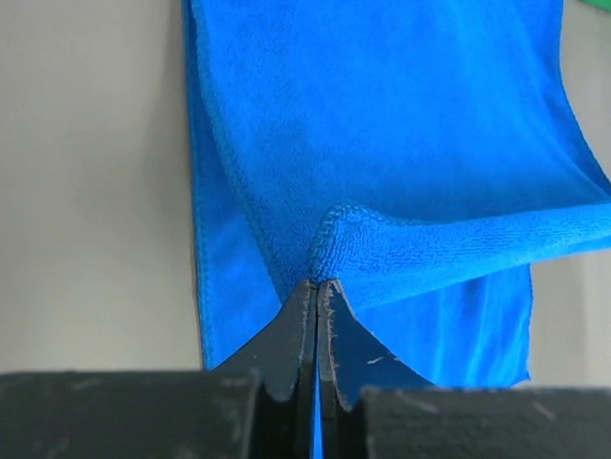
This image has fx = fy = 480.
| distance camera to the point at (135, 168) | 0.219 m |
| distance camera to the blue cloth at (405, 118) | 0.286 m |
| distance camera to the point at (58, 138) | 0.201 m |
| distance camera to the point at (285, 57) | 0.242 m |
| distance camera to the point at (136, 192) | 0.220 m |
